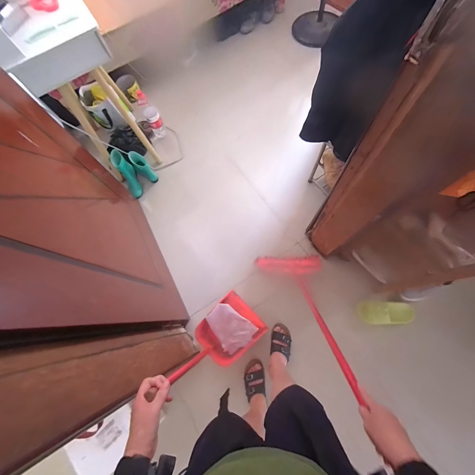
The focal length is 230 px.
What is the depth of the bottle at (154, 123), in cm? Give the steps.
Opposite edges: (147, 106), (163, 136)
Real size ~ 21.7 cm
Size in the image = sqrt((163 - 147)**2 + (136 - 106)**2) = 34 px
Distance = focal length * real size / size in the image = 230 * 21.7 / 34 = 146.8 cm
